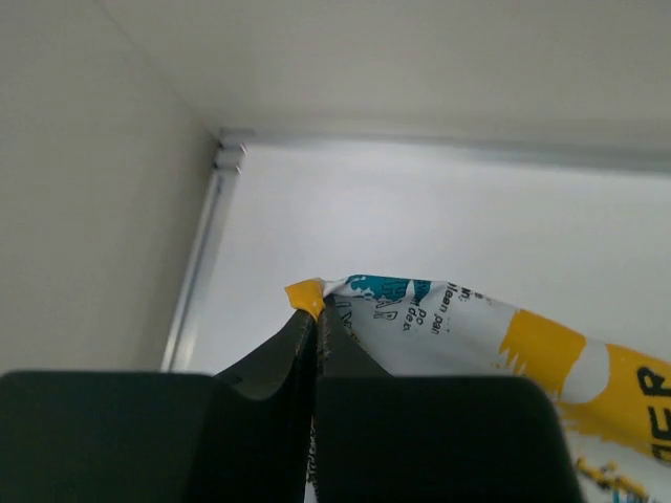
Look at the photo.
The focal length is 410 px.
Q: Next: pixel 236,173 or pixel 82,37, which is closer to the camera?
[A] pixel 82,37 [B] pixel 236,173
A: [A]
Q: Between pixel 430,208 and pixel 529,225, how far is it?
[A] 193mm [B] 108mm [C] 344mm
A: [B]
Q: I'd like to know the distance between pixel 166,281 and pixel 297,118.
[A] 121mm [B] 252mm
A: [B]
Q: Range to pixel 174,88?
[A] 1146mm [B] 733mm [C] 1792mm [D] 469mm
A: [D]
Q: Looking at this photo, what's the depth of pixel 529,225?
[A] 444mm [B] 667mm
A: [A]
